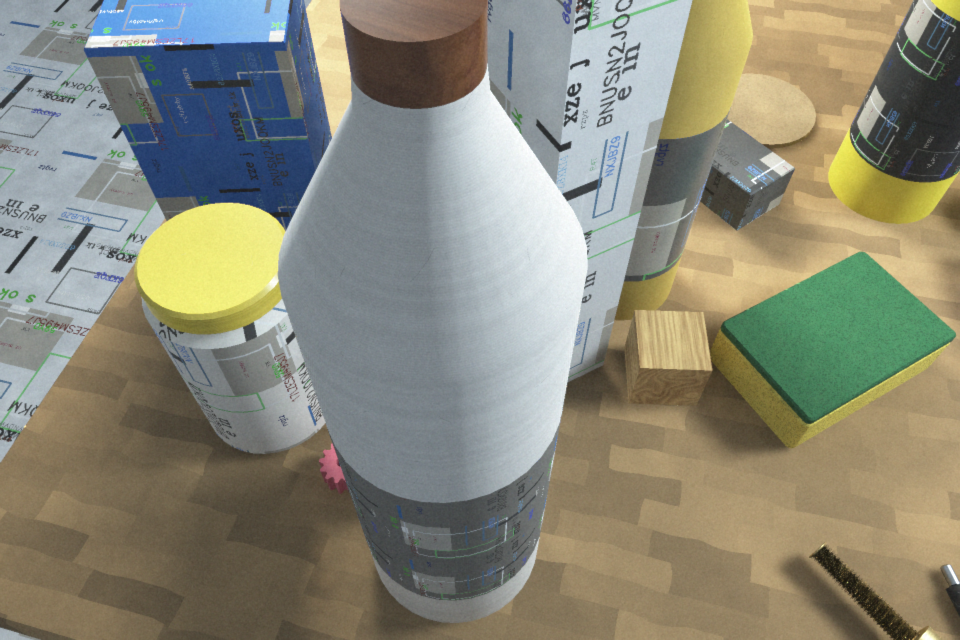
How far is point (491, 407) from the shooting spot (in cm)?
21.0

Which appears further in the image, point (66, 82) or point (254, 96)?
point (66, 82)

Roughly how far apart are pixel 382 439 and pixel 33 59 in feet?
6.59

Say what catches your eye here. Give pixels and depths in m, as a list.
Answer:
- sponge (828, 347): 0.435 m
- bottle (436, 309): 0.184 m

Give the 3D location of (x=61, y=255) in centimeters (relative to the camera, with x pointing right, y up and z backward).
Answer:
(-80.1, 12.3, -146.7)

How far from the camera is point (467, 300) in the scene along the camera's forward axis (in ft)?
0.61

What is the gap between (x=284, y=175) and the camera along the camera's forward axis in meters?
0.46

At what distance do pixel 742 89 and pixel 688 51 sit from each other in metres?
0.32

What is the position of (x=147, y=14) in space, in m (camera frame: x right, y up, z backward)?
(-0.175, 0.161, -0.403)

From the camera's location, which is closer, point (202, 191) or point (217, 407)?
point (217, 407)

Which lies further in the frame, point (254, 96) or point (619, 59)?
point (254, 96)

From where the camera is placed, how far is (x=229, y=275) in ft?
1.12

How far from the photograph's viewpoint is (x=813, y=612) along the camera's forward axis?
0.39 m

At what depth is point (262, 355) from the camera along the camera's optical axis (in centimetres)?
35.8

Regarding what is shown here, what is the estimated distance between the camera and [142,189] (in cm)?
156.9

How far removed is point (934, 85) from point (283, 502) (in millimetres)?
447

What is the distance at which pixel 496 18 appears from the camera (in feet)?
0.99

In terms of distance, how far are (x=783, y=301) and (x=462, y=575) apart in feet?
0.84
